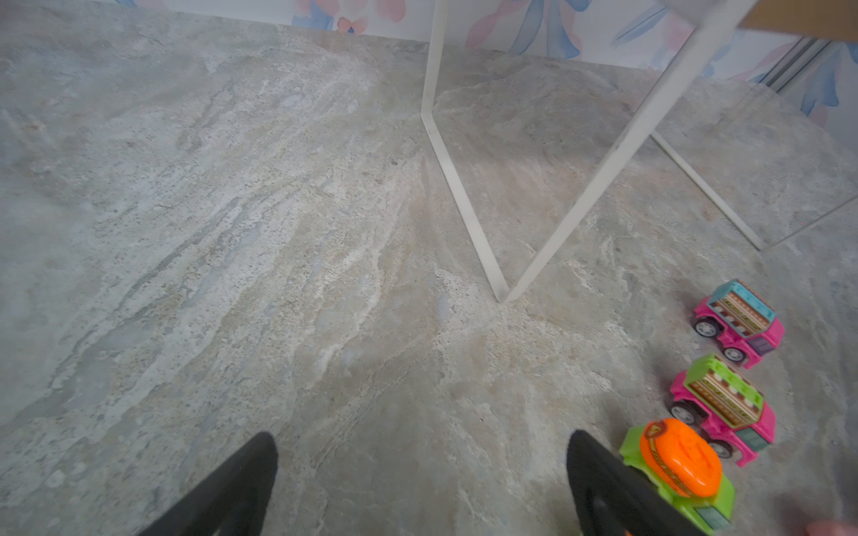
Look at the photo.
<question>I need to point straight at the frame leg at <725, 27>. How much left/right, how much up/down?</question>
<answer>8.0 centimeters to the right, 10.6 centimeters up</answer>
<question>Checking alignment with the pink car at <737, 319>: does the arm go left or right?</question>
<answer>right</answer>
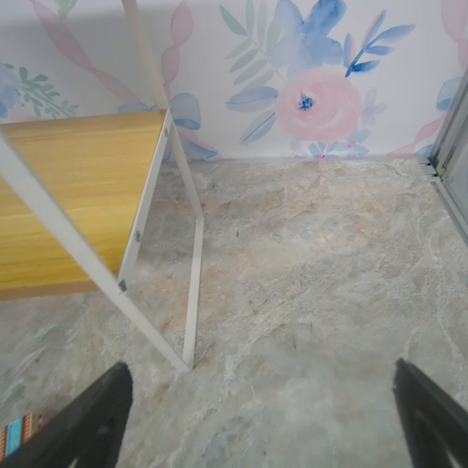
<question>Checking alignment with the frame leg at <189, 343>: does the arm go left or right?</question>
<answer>left</answer>
